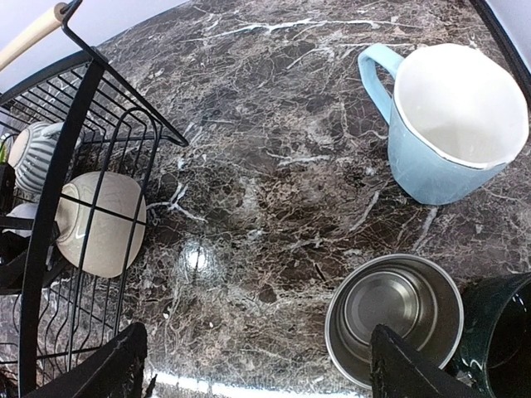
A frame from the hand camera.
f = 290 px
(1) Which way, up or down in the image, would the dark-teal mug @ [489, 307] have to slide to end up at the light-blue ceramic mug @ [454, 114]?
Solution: up
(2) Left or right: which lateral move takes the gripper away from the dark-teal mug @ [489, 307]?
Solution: left
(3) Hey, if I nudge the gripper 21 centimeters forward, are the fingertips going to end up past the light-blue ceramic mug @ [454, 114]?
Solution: yes
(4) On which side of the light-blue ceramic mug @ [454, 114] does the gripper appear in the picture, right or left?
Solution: left
